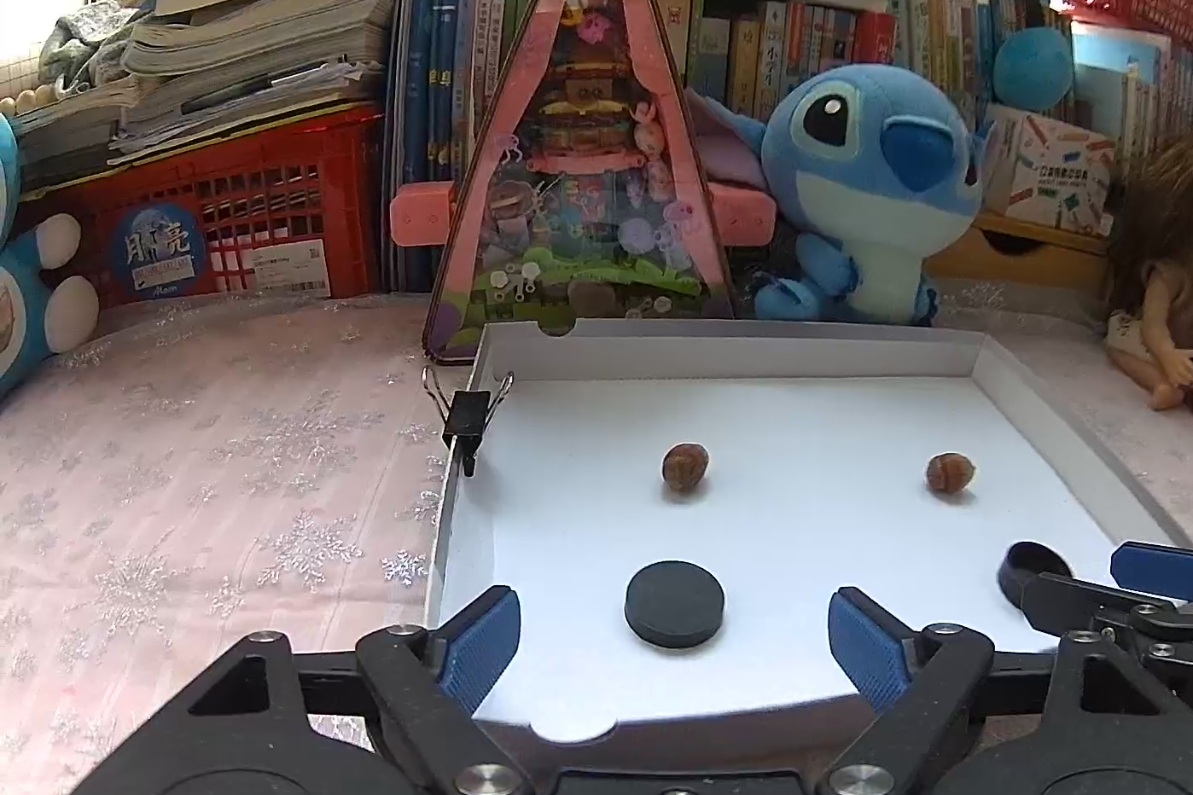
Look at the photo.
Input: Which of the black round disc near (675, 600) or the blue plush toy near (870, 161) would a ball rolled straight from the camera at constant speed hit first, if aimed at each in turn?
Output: the black round disc
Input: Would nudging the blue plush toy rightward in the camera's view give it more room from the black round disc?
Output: yes
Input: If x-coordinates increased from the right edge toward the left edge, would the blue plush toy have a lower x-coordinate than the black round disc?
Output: yes
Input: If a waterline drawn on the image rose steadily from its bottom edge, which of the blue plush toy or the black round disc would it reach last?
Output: the blue plush toy
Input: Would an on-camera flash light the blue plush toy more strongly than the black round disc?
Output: no
